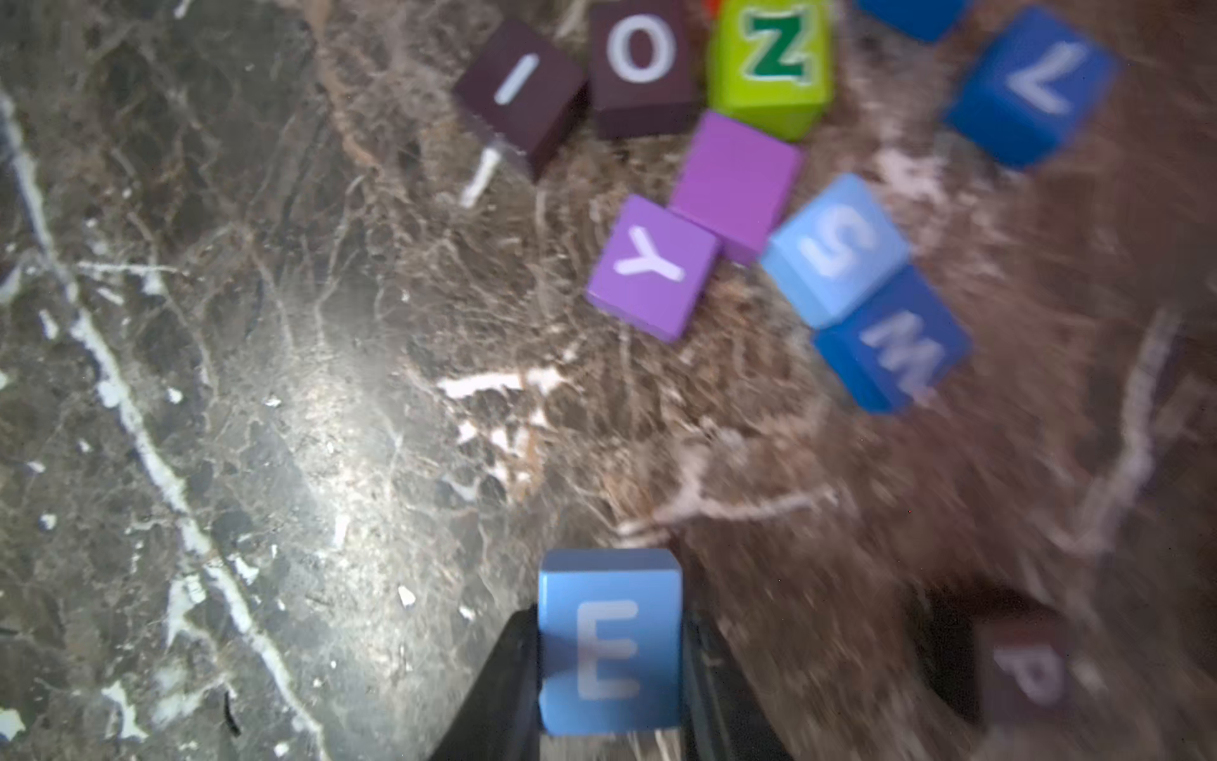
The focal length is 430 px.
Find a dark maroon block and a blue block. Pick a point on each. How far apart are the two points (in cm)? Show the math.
Dark maroon block: pixel (644, 91), depth: about 12.3 cm
Blue block: pixel (1041, 77), depth: about 12.4 cm
Gap across the image: about 11.6 cm
Depth gap = 12.4 - 12.3 = 0.1 cm
Straight-line distance = sqrt(gap across the image^2 + depth gap^2) = sqrt(11.6^2 + 0.1^2) = 11.6 cm
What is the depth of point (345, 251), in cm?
13.7
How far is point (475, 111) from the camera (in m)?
0.122
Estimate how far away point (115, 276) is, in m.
0.136
